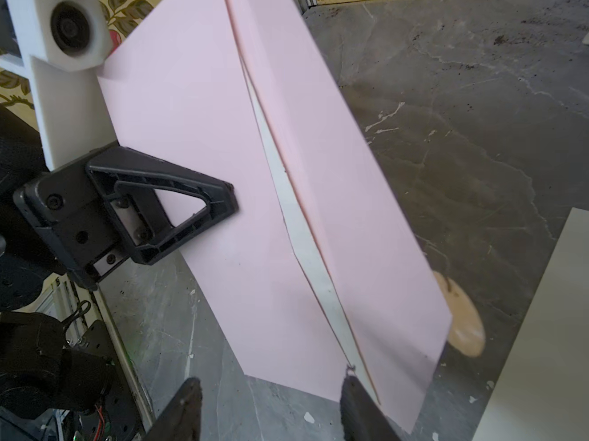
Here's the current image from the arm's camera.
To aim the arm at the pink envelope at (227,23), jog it one centimetre left and ten centimetres up.
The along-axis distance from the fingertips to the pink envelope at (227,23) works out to six centimetres.
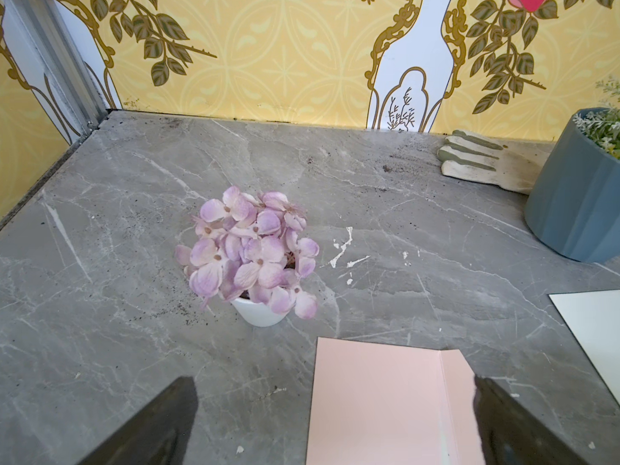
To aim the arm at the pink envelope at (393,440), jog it five centimetres right and thirteen centimetres down.
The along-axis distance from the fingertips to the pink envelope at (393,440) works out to six centimetres.
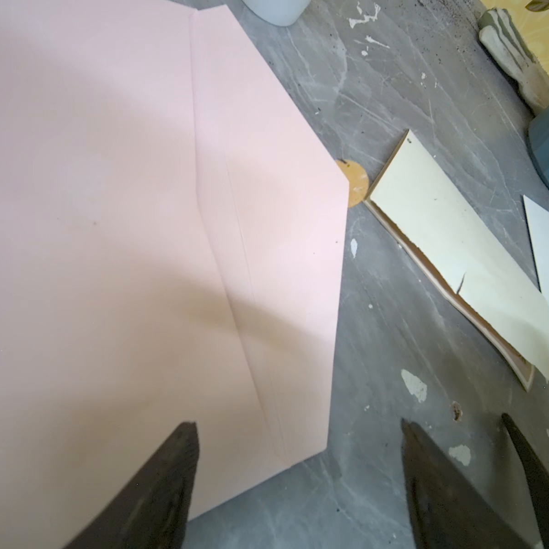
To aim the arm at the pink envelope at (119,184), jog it seven centimetres left and six centimetres up.
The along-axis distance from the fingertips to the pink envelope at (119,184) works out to six centimetres.
